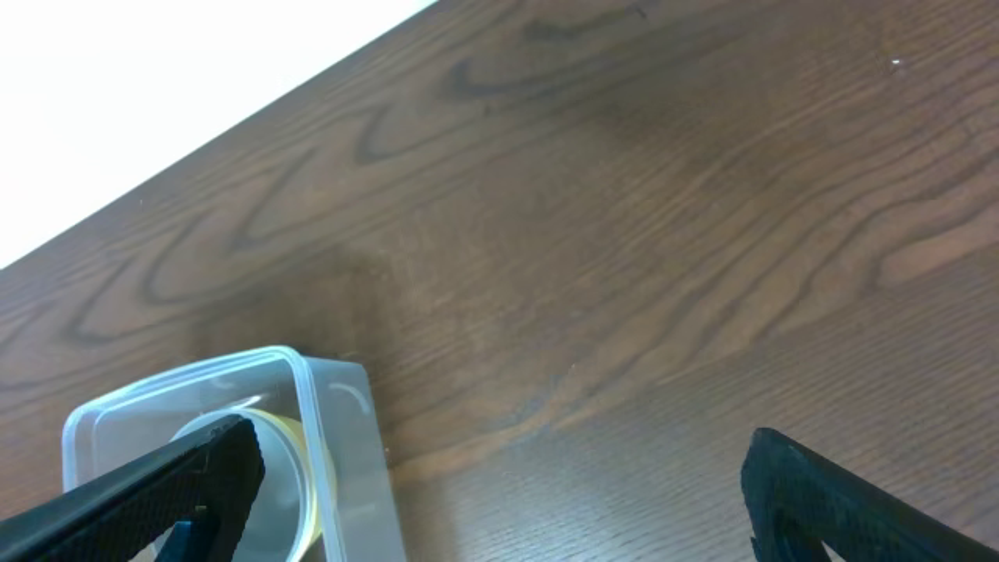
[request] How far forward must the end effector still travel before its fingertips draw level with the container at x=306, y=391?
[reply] Around 16.3 centimetres forward.
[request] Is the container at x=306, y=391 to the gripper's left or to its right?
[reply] The container at x=306, y=391? left.
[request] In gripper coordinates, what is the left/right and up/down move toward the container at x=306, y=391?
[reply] Move 10.8 centimetres left and 10.7 centimetres down.
